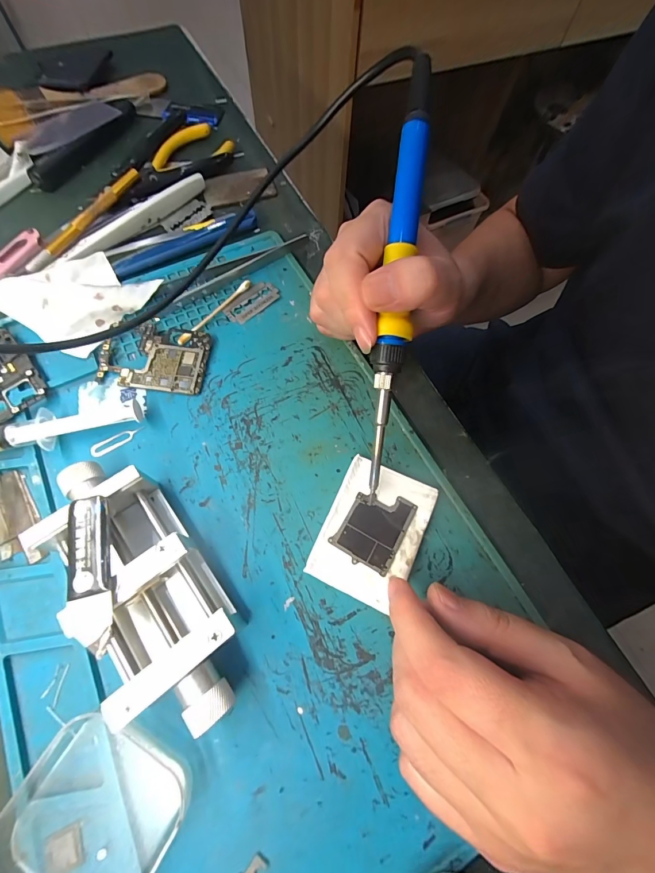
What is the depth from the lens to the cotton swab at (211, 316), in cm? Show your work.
Edges: (178, 344), (250, 281)
True span parallel to the image plane ≈ 6.9 cm
Span in pixels = √((250 - 178)² + (344 - 281)²) = 96 px
Focal length ≈ 360 px
Distance from the camera = focal length × true span / span in pixels = 360 × 6.9 / 96 = 25.9 cm
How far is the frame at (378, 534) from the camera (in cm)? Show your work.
Edges: (400, 497), (363, 564)
True span parallel to the image plane ≈ 4.3 cm
Span in pixels = √((400 - 363)² + (564 - 497)²) = 77 px
Distance from the camera = focal length × true span / span in pixels = 360 × 4.3 / 77 = 20.1 cm
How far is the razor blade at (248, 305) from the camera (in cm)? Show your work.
Edges: (229, 321), (274, 285)
True span parallel to the image plane ≈ 4.1 cm
Span in pixels = √((274 - 229)² + (321 - 285)²) = 58 px
Distance from the camera = focal length × true span / span in pixels = 360 × 4.1 / 58 = 25.4 cm
